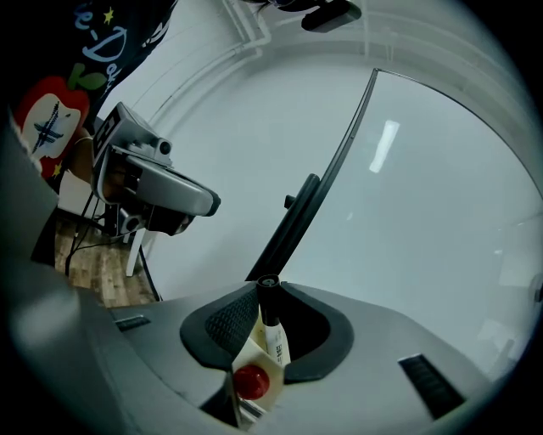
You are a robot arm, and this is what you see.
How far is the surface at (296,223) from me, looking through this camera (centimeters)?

about 19 cm

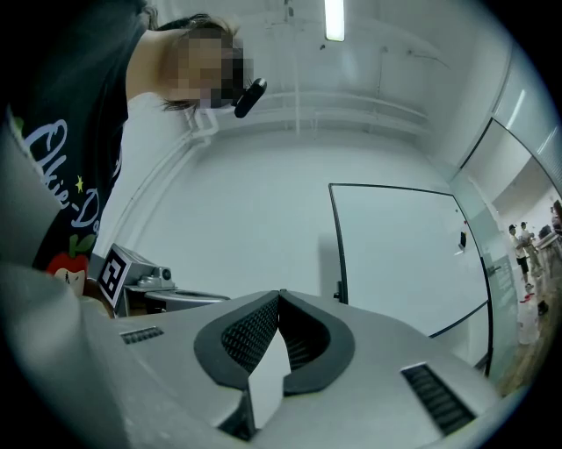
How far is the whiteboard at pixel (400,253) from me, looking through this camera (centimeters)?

about 43 cm

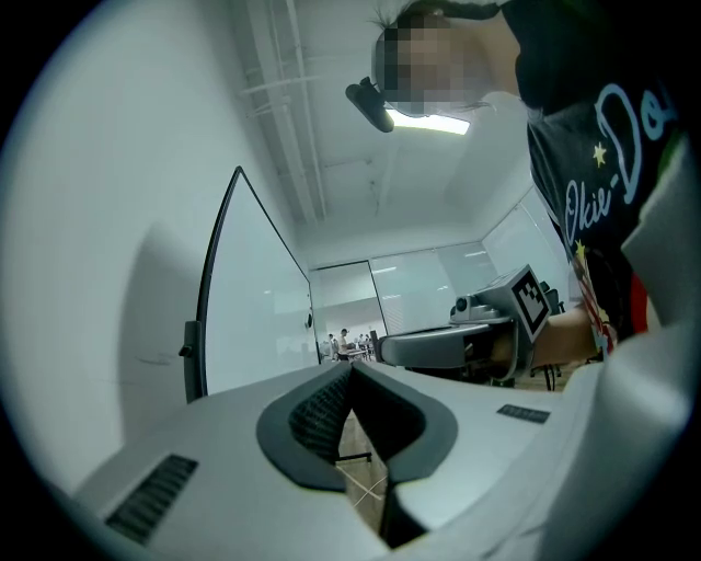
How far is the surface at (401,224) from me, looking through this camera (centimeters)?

about 240 cm

